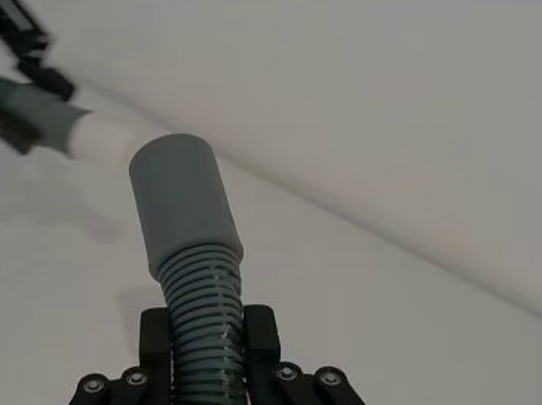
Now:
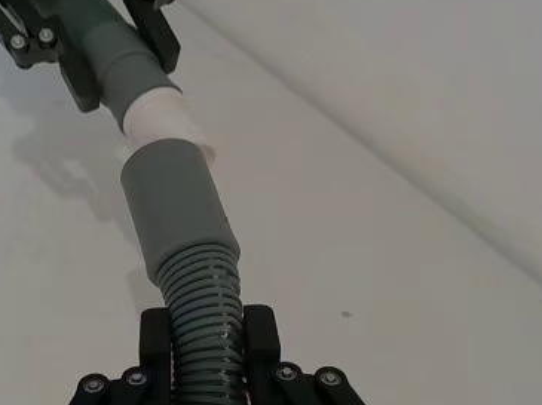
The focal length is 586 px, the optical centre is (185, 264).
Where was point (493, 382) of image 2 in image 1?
[307, 345]
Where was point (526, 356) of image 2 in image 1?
[331, 311]
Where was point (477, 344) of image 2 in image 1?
[286, 315]
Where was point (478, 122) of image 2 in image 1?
[235, 102]
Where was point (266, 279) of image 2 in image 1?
[70, 318]
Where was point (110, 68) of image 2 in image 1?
moved
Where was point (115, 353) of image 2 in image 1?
out of view
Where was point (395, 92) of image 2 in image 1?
[155, 91]
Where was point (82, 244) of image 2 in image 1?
out of view
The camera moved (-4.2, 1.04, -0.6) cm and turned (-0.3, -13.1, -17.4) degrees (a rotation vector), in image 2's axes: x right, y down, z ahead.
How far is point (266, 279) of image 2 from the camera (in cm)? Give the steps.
In image 1: (70, 318)
Lens distortion: small
Without the rotation = (70, 318) rotated by (0.3, 13.1, 17.4) degrees = (193, 298)
Parallax in x = 193 - 266 = -73 px
Pixels from centre = 193 - 185 = 8 px
Depth = (focal length · move right - pixels from centre · move ahead) / parallax = (586 · (-4.2) - 8 · (-0.6)) / (-73) = (-2461.2 - (-4.8)) / (-73) = -2456.4 / (-73) = 33.6 cm
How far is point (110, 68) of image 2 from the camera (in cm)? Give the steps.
In image 1: it moved, so can't triangulate
Estimated depth ≈ 20.4 cm
